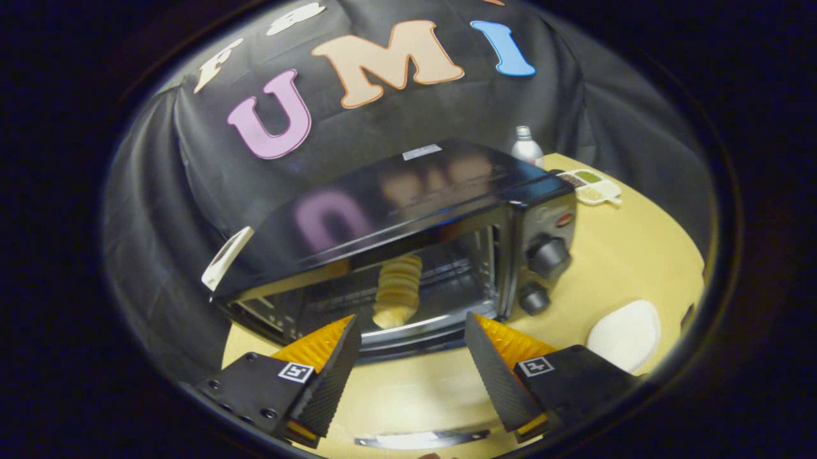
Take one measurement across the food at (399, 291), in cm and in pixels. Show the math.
Physical size: about 4.5 cm
Edge pixels: (376, 289), (419, 293)
Size in pixels = sqrt((419 - 376)^2 + (293 - 289)^2) = 43 px
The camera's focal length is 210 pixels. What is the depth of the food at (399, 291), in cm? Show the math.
Distance = focal length * physical size / size in pixels = 210 * 4.5 / 43 = 22.0 cm
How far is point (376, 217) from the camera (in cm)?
13.6
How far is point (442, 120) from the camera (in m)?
0.51
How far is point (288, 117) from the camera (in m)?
0.44
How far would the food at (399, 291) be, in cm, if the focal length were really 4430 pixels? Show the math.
Distance = focal length * physical size / size in pixels = 4430 * 4.5 / 43 = 463.6 cm
